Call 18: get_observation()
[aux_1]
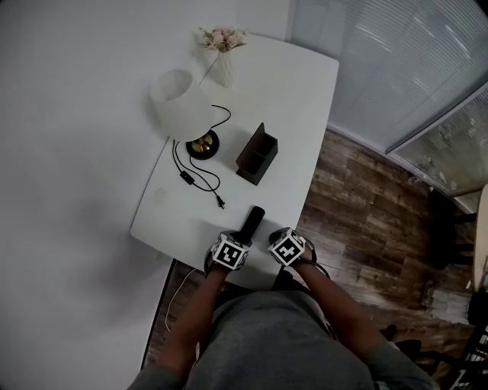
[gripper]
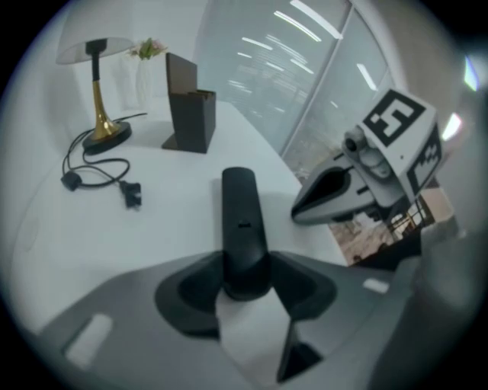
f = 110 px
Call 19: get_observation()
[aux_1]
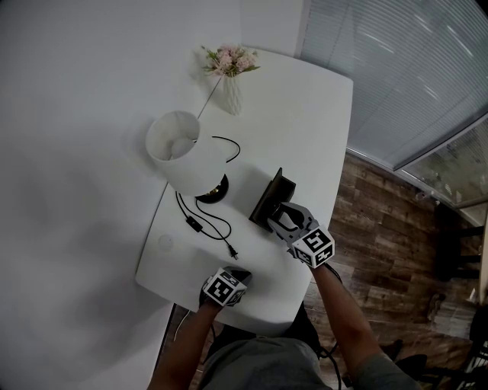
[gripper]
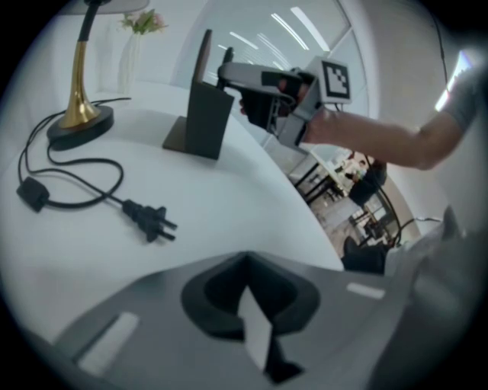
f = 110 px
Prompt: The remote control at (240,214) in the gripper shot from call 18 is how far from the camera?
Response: 11.4 cm.

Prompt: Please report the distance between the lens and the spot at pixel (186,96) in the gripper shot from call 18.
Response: 12.6 cm.

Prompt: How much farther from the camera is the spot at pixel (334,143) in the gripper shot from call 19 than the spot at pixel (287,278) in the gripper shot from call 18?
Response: 9.4 cm.

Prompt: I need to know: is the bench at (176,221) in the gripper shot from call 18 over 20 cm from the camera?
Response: No.

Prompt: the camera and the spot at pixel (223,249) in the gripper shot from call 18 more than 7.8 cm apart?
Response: Yes.

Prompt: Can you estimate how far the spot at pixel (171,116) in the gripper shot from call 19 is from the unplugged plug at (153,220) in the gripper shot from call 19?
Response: 28.9 cm.

